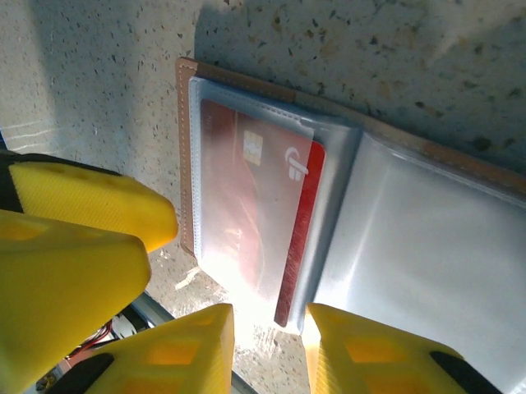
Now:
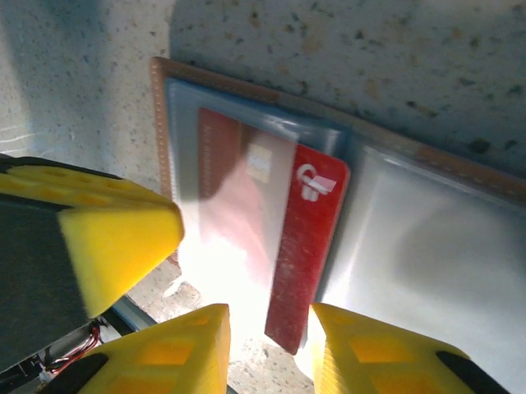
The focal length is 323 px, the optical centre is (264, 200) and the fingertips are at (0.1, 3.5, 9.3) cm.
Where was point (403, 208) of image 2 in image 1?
[410, 199]
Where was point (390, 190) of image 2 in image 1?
[397, 182]
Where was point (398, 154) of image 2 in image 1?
[405, 150]
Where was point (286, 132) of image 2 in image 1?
[303, 128]
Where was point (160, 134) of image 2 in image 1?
[182, 129]
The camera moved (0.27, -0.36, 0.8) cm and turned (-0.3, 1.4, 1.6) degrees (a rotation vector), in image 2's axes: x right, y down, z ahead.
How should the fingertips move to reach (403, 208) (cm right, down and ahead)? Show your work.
Match in image 1: (410, 199)
Lens distortion: small
Without the rotation = (410, 199) rotated by (0.3, -1.4, -1.6) degrees = (400, 193)
Disparity in y = 193 - 208 = -15 px
Pixels from centre = 193 - 200 = -7 px
Depth = (focal length · move down - pixels from centre · move ahead) / disparity = (323 · (-0.36) - (-7) · 0.8) / (-15) = (-116.28 - (-5.6)) / (-15) = -110.68 / (-15) = 7.4 cm
Right of the camera = (x - centre x) · depth / focal length = (403 - 264) · 7.4 / 323 = 3.2 cm
Down from the camera = (y - centre y) · depth / focal length = (208 - 200) · 7.4 / 323 = 0.2 cm
Offset = (right, down, depth) - fingertips = (3.2, 0.2, 7.4) - (0.1, 3.5, 9.3) = (3.1, -3.3, -1.9) cm
Would closing now pinch that exact spot? no
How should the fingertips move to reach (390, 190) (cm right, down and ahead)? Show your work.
Match in image 1: (397, 182)
Lens distortion: small
Without the rotation = (397, 182) rotated by (0.3, -1.4, -1.6) degrees = (387, 177)
Disparity in y = 177 - 190 = -13 px
Pixels from centre = 177 - 200 = -23 px
Depth = (focal length · move down - pixels from centre · move ahead) / disparity = (323 · (-0.36) - (-23) · 0.8) / (-13) = (-116.28 - (-18.4)) / (-13) = -97.88 / (-13) = 7.5 cm
Right of the camera = (x - centre x) · depth / focal length = (390 - 264) · 7.5 / 323 = 2.9 cm
Down from the camera = (y - centre y) · depth / focal length = (190 - 200) · 7.5 / 323 = -0.2 cm
Offset = (right, down, depth) - fingertips = (2.9, -0.2, 7.5) - (0.1, 3.5, 9.3) = (2.8, -3.7, -1.8) cm
Would closing now pinch that exact spot? no
